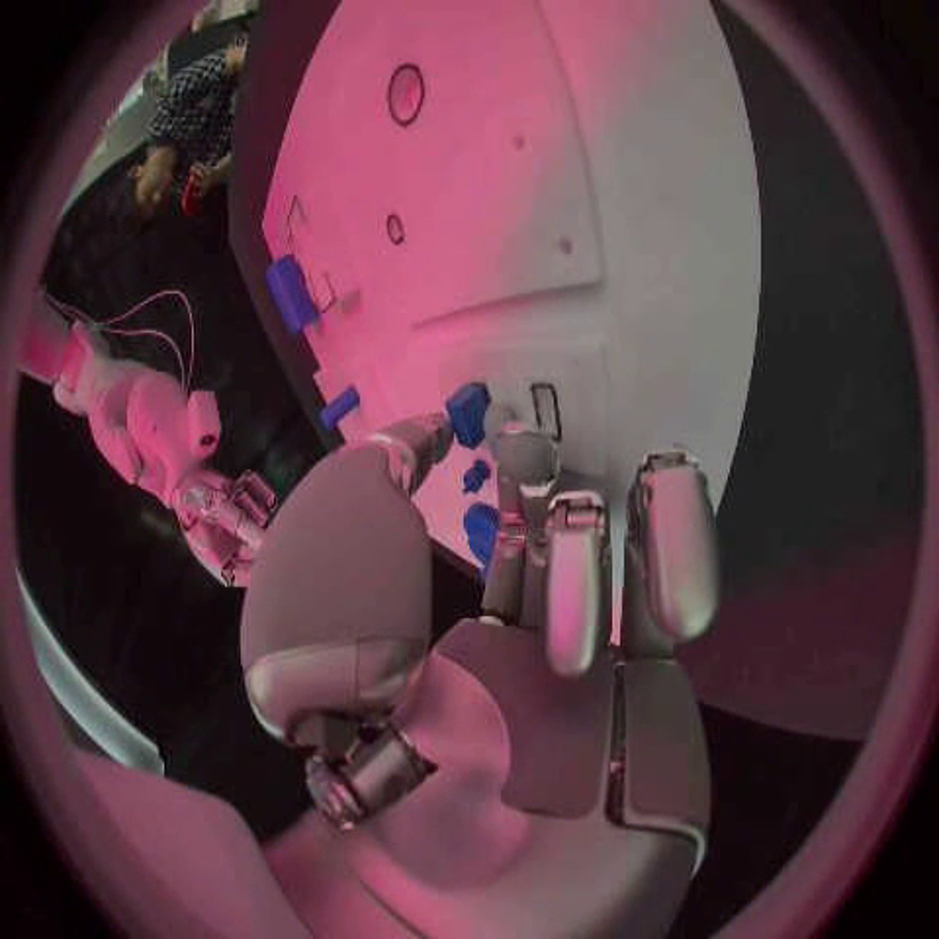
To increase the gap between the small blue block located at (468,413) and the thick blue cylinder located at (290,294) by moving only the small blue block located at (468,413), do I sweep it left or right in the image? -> right
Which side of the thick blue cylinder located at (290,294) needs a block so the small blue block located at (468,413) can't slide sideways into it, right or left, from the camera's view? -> right
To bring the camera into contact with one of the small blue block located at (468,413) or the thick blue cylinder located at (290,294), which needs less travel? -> the small blue block
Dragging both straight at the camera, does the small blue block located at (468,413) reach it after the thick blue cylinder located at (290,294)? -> no
